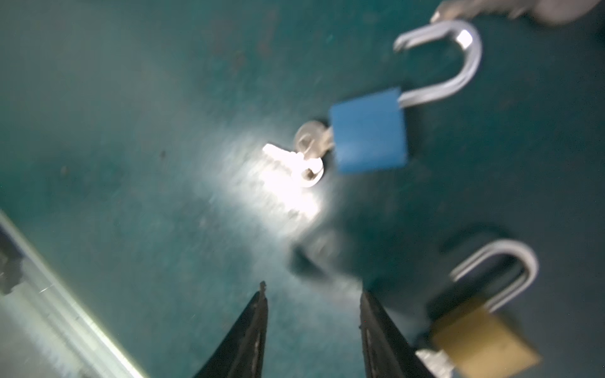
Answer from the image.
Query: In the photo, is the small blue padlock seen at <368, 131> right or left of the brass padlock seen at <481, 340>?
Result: left
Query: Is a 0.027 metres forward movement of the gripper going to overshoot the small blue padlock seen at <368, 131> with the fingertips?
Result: Yes.
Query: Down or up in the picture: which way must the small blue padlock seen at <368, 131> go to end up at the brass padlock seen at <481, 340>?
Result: down
